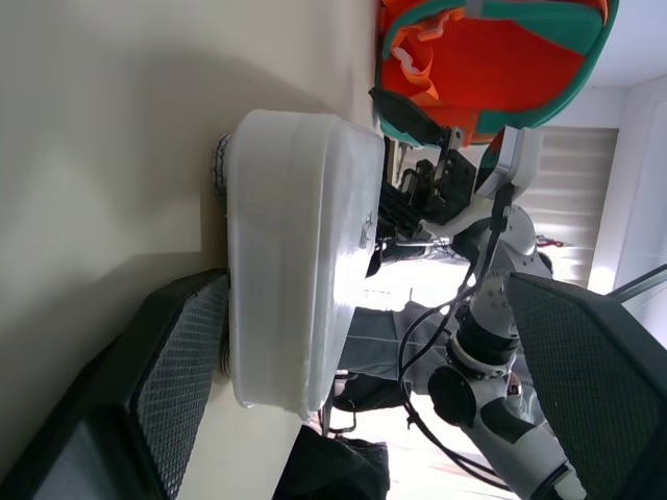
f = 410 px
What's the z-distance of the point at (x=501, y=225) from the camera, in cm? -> about 27.0 cm
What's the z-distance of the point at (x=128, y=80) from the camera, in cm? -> about 6.6 cm
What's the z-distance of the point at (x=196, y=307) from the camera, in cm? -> about 7.2 cm
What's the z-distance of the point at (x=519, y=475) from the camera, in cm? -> about 33.3 cm
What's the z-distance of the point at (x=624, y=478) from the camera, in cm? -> about 6.1 cm
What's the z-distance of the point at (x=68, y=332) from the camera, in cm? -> about 6.2 cm
